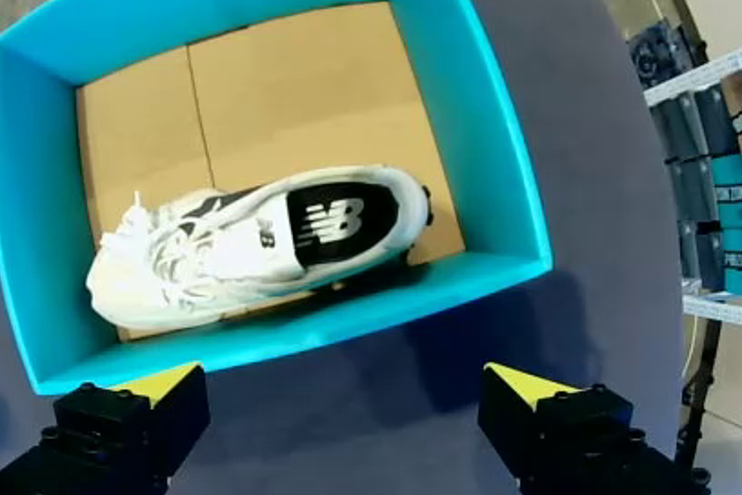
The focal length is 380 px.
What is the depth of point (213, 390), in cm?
33.9
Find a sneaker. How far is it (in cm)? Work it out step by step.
Pixel: (184, 264)
Edges: (250, 190), (265, 298)
Size in the image = √((265 - 250)² + (298 - 190)²) = 109 px
Physical size ≈ 7.0 cm
Depth = focal length × physical size / size in the image = 380 × 7.0 / 109 = 24.4 cm
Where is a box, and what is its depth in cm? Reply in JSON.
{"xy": [260, 102], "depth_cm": 33.9}
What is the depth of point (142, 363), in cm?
22.7
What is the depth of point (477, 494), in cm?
34.8
